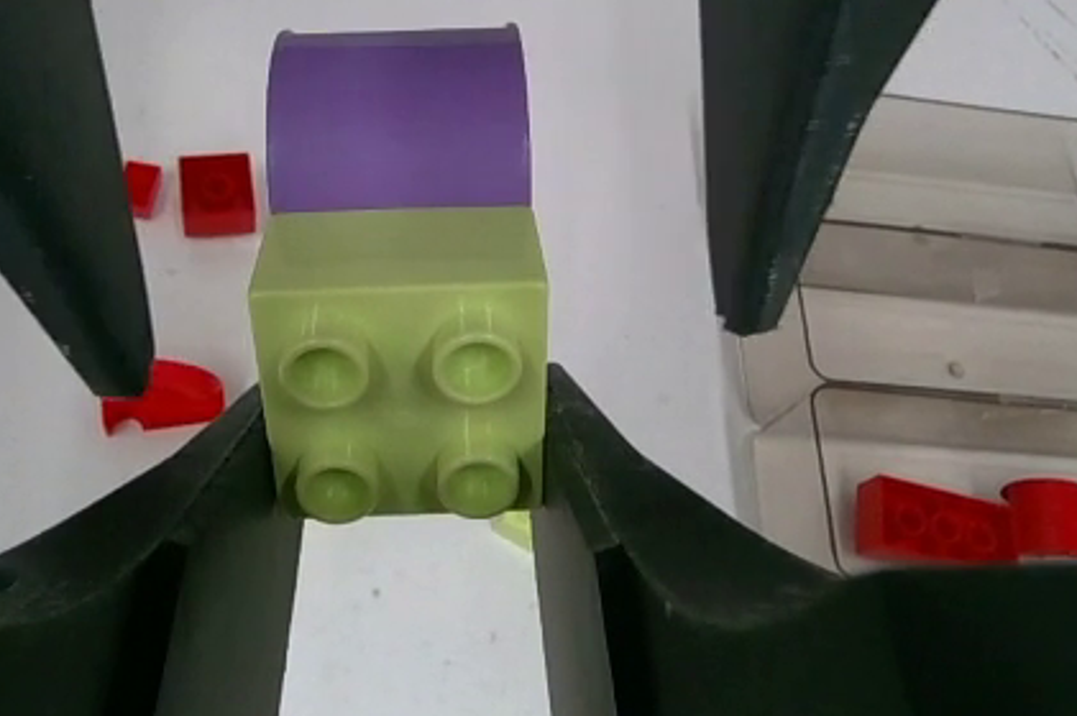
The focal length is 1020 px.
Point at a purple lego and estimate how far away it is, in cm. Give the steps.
Position in the image: (385, 118)
Endpoints: (270, 123), (526, 116)
Span in the image = sqrt((526 - 270)^2 + (123 - 116)^2) = 256 px
Physical span: about 3.2 cm
Distance = focal length * physical span / span in the image = 1020 * 3.2 / 256 = 12.8 cm
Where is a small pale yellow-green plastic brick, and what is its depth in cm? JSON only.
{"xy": [395, 318], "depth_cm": 10.9}
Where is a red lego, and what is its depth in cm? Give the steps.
Position in the image: (906, 520)
Endpoints: (855, 516), (1008, 524)
Span in the image = sqrt((1008 - 855)^2 + (524 - 516)^2) = 153 px
Physical span: about 6.6 cm
Distance = focal length * physical span / span in the image = 1020 * 6.6 / 153 = 44.0 cm
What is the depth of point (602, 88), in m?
0.537
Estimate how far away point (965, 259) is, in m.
0.471
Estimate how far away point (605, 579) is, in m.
0.078
